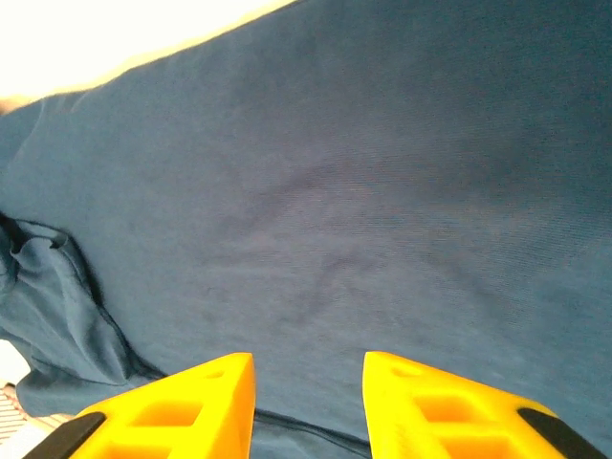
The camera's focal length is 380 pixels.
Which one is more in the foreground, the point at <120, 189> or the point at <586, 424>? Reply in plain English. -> Pretty sure it's the point at <586, 424>.
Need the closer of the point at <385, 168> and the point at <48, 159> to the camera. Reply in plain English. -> The nearer one is the point at <385, 168>.
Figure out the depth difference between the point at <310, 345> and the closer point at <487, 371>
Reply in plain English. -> 0.042 meters.
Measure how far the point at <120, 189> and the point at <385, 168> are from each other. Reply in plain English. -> I get 0.143 meters.
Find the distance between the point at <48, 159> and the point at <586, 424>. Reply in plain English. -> Roughly 0.281 meters in a straight line.
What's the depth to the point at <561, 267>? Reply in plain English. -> Approximately 0.109 meters.
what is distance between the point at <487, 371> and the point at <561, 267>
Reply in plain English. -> Estimated: 0.053 meters.
